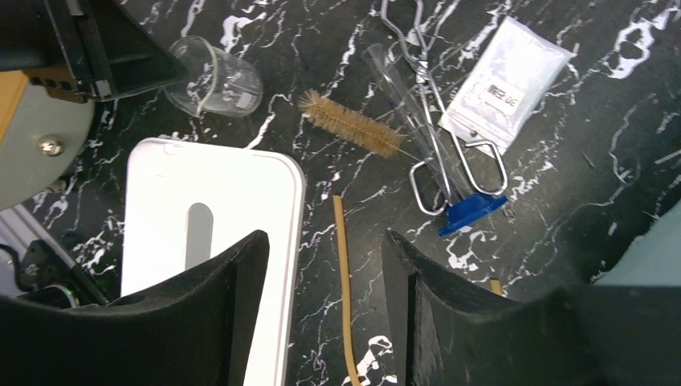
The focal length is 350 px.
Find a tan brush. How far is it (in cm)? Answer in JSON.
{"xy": [332, 117], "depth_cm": 30.4}
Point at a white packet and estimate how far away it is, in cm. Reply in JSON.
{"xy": [521, 63], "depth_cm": 27.0}
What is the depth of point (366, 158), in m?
0.32
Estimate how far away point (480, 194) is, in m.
0.27
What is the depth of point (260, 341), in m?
0.36
